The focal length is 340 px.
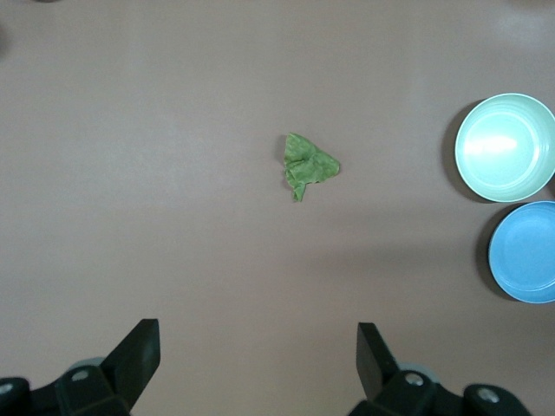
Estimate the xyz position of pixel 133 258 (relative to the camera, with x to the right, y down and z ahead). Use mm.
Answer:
(-281, 90, 644)

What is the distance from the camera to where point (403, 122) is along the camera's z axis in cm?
63.2

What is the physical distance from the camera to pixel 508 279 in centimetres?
64.9

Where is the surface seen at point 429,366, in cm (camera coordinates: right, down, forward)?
(30.0, 31.0, 67.0)

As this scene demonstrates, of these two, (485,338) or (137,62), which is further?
(485,338)

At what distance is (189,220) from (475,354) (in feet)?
2.060

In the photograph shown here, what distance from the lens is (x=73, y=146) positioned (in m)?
0.625

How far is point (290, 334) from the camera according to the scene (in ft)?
2.166

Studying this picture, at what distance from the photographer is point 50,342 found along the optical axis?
654 mm

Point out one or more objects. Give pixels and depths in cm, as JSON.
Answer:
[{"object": "lettuce", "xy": [309, 165], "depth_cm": 62.0}, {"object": "mint green plate", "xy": [506, 146], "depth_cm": 63.1}]

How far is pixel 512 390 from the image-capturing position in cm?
67.6

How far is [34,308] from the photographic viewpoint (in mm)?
648

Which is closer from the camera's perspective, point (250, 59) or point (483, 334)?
point (250, 59)

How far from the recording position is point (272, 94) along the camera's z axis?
24.60 inches

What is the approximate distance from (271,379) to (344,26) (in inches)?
27.24

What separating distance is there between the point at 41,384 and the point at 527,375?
0.973 meters
